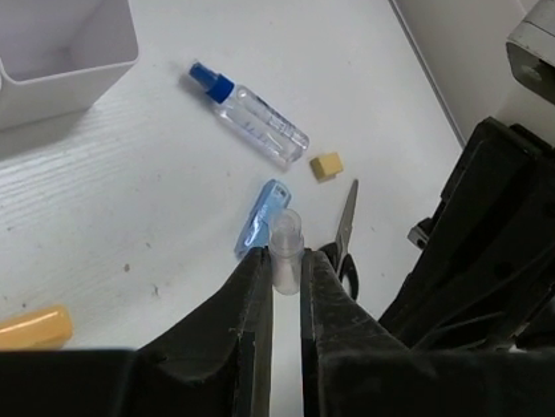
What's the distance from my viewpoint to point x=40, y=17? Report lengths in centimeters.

33.2

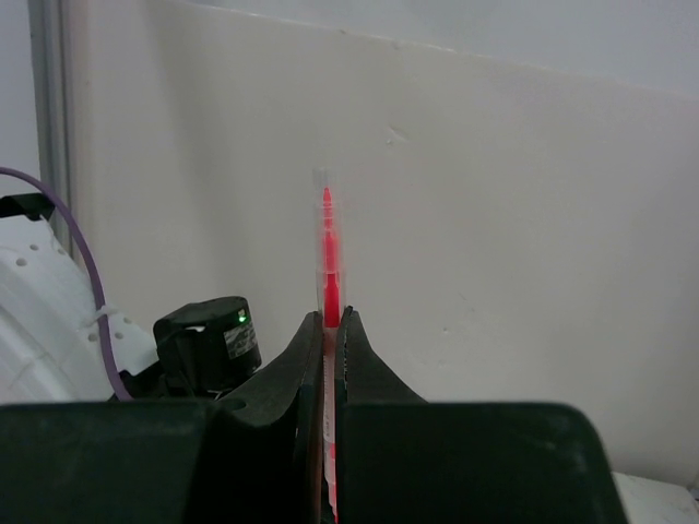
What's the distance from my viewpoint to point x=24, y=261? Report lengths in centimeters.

34.6

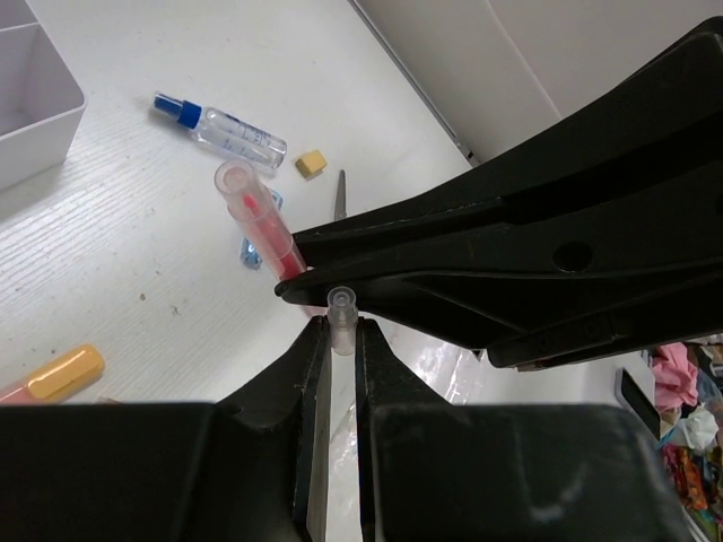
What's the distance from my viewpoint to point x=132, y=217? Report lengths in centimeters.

36.5

